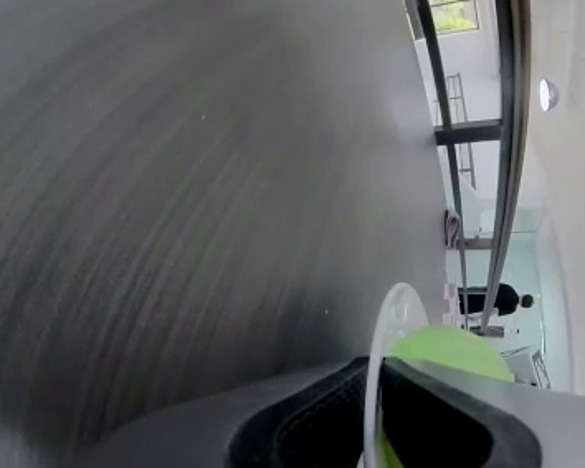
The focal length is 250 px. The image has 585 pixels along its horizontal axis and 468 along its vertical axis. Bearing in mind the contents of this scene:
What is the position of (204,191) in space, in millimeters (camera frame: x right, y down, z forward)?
(-28, -13, 83)

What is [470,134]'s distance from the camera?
0.569 metres

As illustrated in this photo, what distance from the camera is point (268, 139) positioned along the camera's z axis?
0.105 meters

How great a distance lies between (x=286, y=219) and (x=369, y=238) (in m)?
0.094

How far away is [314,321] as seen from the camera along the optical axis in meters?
0.123

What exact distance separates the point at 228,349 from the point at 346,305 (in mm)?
85

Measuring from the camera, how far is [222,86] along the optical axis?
0.087 m

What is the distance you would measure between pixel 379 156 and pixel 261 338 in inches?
7.17

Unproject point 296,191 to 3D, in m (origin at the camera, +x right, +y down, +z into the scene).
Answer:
(0.002, -0.020, 0.118)

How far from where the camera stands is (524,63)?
34.2 centimetres

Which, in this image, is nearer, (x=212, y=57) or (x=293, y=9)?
(x=212, y=57)

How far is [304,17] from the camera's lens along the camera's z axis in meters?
0.125

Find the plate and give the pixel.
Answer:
(392,329)

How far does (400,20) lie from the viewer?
32.7 centimetres

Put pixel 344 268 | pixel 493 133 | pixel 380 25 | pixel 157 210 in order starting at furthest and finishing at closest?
pixel 493 133, pixel 380 25, pixel 344 268, pixel 157 210

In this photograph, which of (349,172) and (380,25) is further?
(380,25)

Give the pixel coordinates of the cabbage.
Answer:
[453, 351]

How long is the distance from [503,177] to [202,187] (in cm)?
93.5

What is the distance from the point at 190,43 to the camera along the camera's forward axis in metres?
0.076
